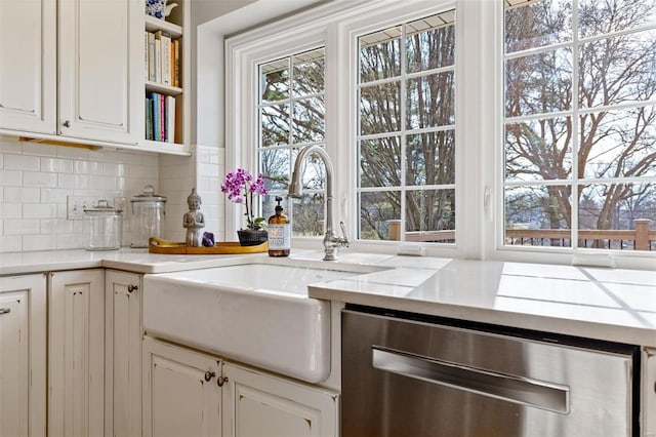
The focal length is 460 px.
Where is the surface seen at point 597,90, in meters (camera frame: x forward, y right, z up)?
(1.63, 0.95, 0.45)

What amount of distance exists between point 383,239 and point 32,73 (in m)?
1.70

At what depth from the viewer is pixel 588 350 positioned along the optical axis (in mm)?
817

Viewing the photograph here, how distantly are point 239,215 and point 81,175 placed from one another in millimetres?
851

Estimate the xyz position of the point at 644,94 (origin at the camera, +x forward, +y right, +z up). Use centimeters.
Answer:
(154, 106, 41)

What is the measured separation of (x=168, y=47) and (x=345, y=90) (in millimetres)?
1056

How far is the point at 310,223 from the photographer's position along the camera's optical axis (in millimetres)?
2432

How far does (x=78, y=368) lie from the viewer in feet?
6.01

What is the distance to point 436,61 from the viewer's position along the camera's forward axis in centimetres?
198

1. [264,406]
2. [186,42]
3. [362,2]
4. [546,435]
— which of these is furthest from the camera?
[186,42]

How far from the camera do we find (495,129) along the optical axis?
1.82 meters

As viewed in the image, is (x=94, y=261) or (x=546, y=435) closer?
(x=546, y=435)

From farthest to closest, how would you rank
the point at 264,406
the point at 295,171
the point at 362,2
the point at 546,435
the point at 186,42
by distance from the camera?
the point at 186,42
the point at 362,2
the point at 295,171
the point at 264,406
the point at 546,435

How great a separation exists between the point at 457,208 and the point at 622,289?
82cm

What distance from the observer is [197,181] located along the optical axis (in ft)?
8.48

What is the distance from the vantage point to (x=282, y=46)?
8.29 feet

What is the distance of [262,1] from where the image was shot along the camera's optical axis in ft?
7.41

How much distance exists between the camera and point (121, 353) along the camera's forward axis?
6.04 feet

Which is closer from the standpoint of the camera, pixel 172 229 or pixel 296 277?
pixel 296 277

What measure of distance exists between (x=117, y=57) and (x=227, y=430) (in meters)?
1.80

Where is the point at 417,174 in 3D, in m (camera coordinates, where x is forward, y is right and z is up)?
(2.03, 0.39, 0.19)

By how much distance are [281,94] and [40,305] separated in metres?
1.57
